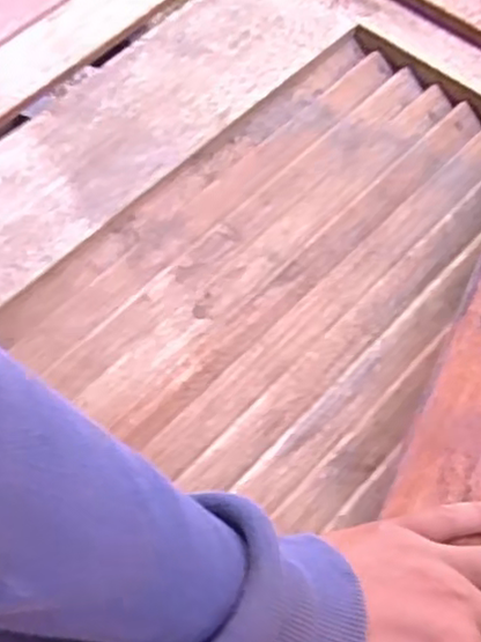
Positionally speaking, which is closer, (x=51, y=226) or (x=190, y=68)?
(x=51, y=226)

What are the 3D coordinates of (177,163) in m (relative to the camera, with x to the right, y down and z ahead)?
(-0.042, -0.101, 0.530)

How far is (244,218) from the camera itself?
1.681 ft

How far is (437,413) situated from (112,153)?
0.274m

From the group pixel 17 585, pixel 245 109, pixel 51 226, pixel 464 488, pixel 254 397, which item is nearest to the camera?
pixel 17 585

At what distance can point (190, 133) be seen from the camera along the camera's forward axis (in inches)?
21.26

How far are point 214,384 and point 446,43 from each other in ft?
1.025

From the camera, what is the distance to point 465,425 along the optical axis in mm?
395

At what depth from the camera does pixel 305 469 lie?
0.416 metres

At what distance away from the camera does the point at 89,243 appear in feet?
1.622

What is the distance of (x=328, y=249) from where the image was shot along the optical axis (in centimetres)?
50.2

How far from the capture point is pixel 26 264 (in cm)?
47.6

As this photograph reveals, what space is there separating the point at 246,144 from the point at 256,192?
4.4 cm

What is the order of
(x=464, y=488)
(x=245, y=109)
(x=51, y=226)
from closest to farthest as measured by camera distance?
(x=464, y=488)
(x=51, y=226)
(x=245, y=109)

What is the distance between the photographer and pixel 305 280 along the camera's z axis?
48.9 cm

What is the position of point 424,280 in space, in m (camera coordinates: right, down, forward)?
(0.114, -0.023, 0.491)

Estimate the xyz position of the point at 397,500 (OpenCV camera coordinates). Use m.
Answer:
(0.076, 0.086, 0.366)

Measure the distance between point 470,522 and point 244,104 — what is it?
33.1 cm

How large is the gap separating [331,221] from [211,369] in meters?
0.132

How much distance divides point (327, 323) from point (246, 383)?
0.064 m

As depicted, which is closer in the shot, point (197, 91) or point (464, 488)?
point (464, 488)

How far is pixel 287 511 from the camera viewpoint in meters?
0.401

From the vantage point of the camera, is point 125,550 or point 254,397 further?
point 254,397
